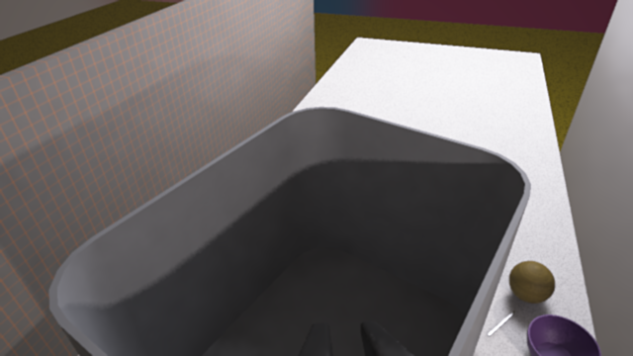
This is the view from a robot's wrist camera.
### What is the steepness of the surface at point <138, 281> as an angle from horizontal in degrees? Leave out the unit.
90

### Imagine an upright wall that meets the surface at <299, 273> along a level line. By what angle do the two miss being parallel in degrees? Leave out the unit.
90

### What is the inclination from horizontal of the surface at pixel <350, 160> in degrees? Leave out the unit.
90

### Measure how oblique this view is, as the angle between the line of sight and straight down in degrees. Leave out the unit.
54

